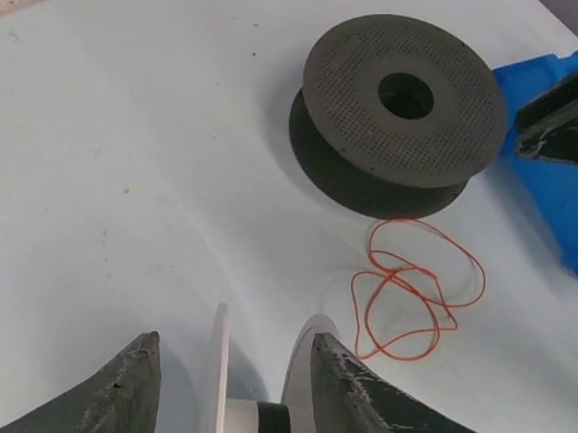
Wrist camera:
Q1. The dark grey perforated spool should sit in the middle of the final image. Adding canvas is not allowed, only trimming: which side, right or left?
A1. Left

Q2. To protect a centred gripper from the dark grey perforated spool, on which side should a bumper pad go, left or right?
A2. Right

